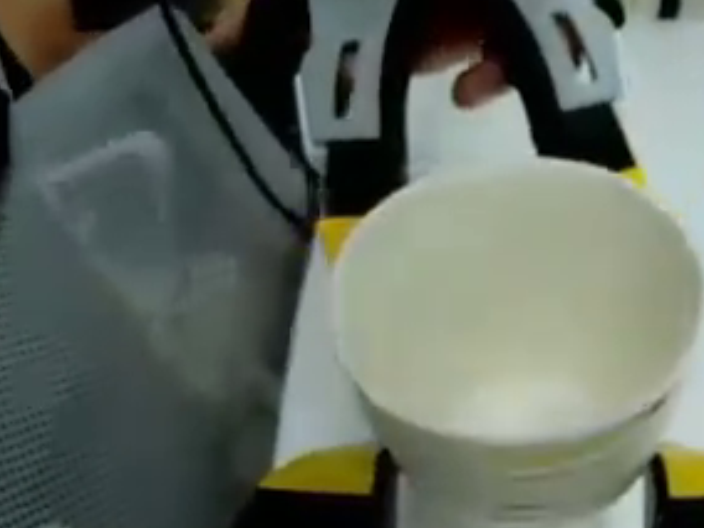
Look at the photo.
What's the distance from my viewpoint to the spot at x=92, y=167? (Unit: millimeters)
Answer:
It's 238 mm away.
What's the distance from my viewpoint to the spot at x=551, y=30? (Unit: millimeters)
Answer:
It's 140 mm away.
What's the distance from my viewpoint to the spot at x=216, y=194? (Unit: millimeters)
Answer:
It's 300 mm away.
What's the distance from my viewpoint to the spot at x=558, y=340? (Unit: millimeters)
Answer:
It's 116 mm away.
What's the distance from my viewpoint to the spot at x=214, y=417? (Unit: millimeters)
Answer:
It's 250 mm away.
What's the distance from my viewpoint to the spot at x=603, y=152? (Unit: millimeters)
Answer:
It's 135 mm away.
